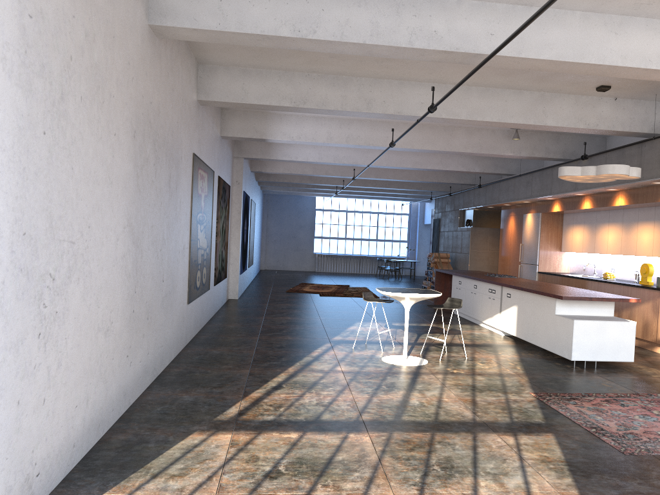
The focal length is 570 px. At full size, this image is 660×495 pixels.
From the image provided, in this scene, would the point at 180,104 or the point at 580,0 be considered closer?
the point at 580,0

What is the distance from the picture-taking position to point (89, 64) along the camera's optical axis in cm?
375

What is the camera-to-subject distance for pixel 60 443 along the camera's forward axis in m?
3.54

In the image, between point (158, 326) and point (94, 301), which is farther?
point (158, 326)

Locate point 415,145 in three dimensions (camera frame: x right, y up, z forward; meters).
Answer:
(1.22, 2.28, 11.41)

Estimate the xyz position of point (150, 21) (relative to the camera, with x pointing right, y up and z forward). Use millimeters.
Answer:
(-1860, 2173, 5203)

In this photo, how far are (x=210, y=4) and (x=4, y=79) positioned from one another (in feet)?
9.93

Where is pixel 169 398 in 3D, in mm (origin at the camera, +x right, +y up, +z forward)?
(-1757, -1322, 5440)

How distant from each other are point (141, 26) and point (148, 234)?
6.18ft

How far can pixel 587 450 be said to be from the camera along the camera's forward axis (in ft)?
15.0

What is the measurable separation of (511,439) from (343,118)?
25.9 ft

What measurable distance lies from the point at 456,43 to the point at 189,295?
4958 millimetres

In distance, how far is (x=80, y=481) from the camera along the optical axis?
3.58 m

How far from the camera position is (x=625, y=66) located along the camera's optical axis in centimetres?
576

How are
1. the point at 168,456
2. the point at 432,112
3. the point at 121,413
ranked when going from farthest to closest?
the point at 432,112 → the point at 121,413 → the point at 168,456

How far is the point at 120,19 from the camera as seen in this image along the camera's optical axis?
4.39 meters

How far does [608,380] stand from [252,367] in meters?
4.39

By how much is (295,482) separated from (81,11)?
329 cm

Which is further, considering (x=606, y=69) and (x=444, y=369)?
(x=444, y=369)

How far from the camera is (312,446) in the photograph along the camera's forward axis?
4352 millimetres

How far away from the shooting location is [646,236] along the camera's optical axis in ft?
34.2

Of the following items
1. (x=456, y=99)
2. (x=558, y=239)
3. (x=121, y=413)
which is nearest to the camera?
(x=121, y=413)

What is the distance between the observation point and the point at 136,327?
525 centimetres
